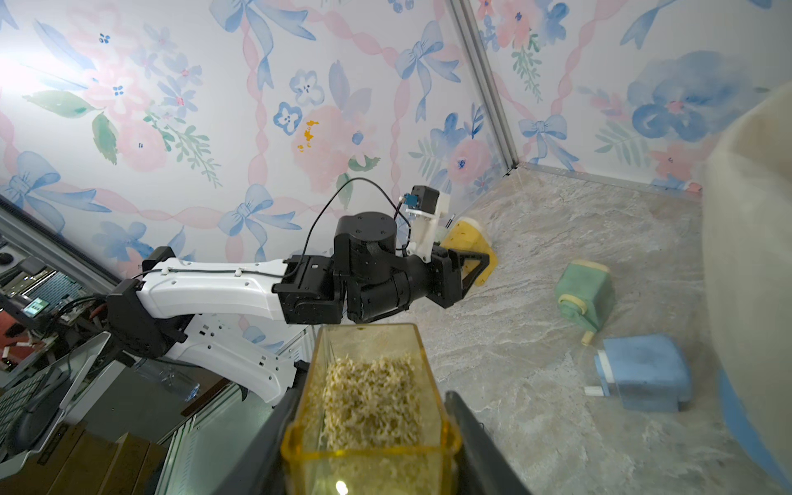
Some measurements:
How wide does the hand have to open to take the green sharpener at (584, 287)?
8.5 cm.

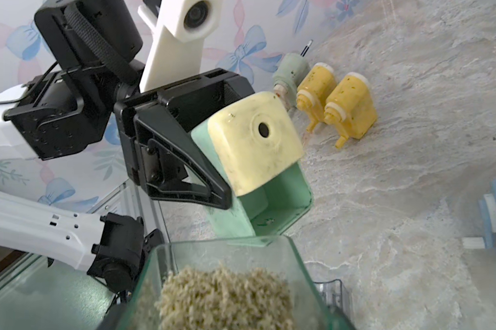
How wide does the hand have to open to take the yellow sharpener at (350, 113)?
8.2 cm.

